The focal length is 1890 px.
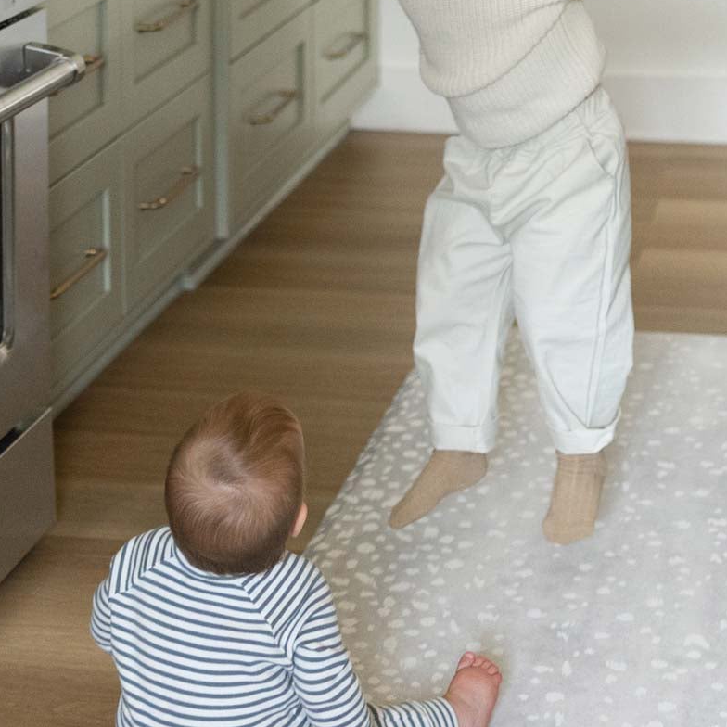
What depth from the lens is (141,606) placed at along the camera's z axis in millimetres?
1767

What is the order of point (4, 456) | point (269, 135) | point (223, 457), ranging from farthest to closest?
point (269, 135), point (4, 456), point (223, 457)

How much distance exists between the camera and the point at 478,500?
2585 millimetres

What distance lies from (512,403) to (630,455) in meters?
0.27

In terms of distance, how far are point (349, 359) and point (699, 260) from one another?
0.84 m

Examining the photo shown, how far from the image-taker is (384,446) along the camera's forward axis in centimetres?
275

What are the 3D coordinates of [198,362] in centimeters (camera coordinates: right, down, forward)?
(-27, 0, 311)

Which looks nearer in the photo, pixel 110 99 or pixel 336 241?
pixel 110 99

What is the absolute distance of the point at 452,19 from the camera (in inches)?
89.9

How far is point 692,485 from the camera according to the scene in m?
2.60

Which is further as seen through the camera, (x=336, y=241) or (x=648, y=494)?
(x=336, y=241)

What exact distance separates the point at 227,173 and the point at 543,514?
113 cm

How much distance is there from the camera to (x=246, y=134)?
11.5ft

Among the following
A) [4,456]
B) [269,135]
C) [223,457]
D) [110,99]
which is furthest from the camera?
[269,135]

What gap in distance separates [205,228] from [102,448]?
2.29 ft

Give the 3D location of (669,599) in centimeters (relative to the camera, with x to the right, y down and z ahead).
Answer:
(37, 29, 229)

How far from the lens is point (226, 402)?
1745 mm

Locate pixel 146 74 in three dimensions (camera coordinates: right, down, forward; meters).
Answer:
(-0.34, -0.46, 2.99)

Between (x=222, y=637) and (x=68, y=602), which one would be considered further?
(x=68, y=602)

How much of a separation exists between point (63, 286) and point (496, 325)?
659 mm

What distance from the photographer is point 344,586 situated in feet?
7.68

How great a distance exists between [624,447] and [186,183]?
0.94 meters

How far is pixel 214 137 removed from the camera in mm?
3373
